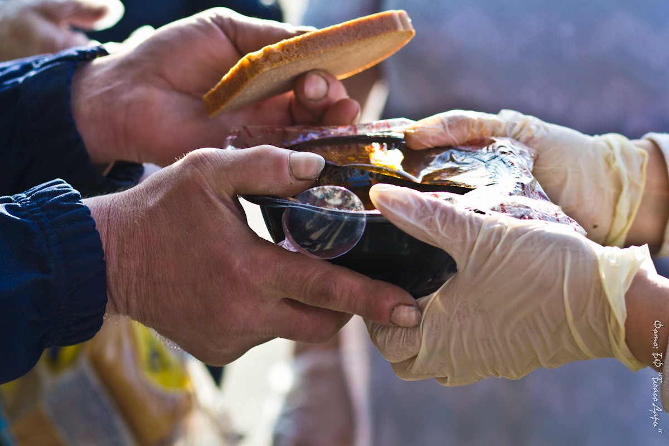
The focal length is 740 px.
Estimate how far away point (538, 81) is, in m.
0.563
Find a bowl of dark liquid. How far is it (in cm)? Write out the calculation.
Pixel: (378, 232)
Edges: (304, 142), (436, 289)
Size in pixels = √((436 − 304)² + (289 − 142)²) = 198 px
Real size ≈ 9.5 cm
Distance from the camera = focal length × real size / size in pixels = 740 × 9.5 / 198 = 35.5 cm
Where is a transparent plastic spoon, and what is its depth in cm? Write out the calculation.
Pixel: (324, 222)
Edges: (278, 243), (364, 208)
Size in pixels = √((364 − 278)² + (243 − 208)²) = 93 px
Real size ≈ 4.1 cm
Distance from the camera = focal length × real size / size in pixels = 740 × 4.1 / 93 = 32.6 cm
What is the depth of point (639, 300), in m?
0.315
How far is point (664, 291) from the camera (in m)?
0.313
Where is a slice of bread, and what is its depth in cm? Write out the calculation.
Pixel: (309, 56)
Edges: (203, 98), (409, 22)
Size in pixels = √((409 − 203)² + (98 − 22)²) = 220 px
Real size ≈ 12.1 cm
Distance from the camera = focal length × real size / size in pixels = 740 × 12.1 / 220 = 40.7 cm
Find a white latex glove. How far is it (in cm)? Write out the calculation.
Pixel: (506, 295)
Edges: (368, 323), (625, 309)
Size in pixels = √((625 − 368)² + (323 − 309)²) = 257 px
Real size ≈ 11.6 cm
Distance from the camera = focal length × real size / size in pixels = 740 × 11.6 / 257 = 33.4 cm
